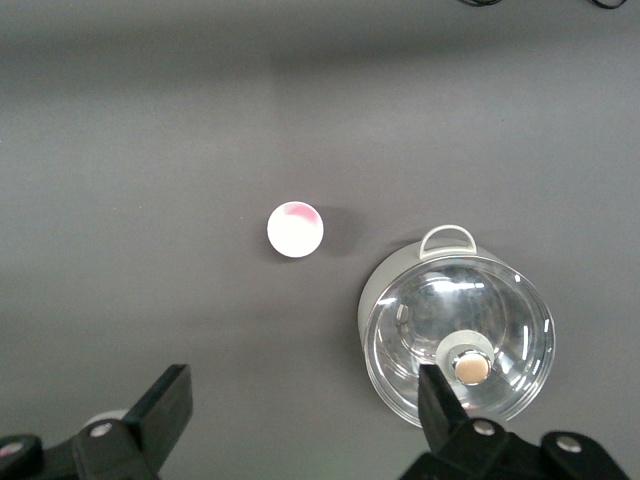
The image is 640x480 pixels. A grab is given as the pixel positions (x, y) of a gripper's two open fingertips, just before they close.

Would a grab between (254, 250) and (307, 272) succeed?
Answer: No

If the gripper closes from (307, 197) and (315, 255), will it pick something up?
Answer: Yes

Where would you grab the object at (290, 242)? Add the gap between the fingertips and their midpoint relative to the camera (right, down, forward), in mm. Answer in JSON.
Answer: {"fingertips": [[277, 207], [317, 250]], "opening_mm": 90, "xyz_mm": [-39, -19, 598]}

